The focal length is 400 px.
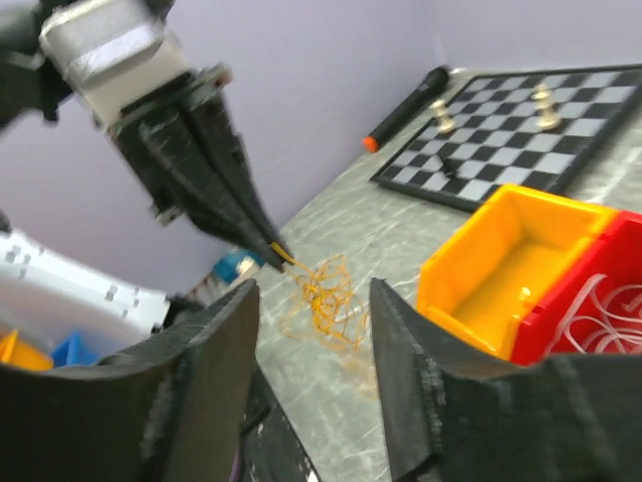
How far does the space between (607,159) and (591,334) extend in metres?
0.248

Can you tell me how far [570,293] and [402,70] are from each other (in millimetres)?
693

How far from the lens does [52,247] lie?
672mm

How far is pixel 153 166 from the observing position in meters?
0.234

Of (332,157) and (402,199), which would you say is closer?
(402,199)

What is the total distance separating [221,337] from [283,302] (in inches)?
21.23

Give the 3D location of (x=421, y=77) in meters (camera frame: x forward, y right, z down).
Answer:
(0.899, 0.231, -0.375)

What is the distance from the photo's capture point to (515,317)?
0.323 meters

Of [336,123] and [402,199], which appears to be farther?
[336,123]

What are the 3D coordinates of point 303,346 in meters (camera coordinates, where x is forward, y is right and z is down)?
(0.543, -0.023, 0.144)

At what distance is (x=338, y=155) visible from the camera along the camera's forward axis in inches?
34.11

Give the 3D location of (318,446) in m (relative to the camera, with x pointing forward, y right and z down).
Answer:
(0.429, -0.002, 0.222)

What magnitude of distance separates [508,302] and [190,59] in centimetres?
62.0

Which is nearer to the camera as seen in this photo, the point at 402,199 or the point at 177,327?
the point at 177,327

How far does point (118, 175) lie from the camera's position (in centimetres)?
68.0

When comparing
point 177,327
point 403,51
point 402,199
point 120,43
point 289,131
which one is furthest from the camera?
point 403,51

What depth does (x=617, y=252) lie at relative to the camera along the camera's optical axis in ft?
1.098

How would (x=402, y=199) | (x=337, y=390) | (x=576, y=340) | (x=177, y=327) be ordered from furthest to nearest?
1. (x=402, y=199)
2. (x=337, y=390)
3. (x=576, y=340)
4. (x=177, y=327)

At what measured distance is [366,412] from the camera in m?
0.424

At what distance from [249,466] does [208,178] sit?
1.208 feet

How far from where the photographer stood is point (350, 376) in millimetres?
467

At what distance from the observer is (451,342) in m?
0.087

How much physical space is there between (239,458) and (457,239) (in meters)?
0.356
